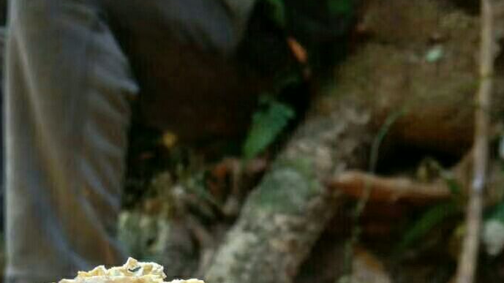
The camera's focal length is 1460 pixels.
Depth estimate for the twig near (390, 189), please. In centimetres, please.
291 centimetres
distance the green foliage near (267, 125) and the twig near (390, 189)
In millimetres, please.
285 millimetres
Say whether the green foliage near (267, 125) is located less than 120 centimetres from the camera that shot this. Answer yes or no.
No
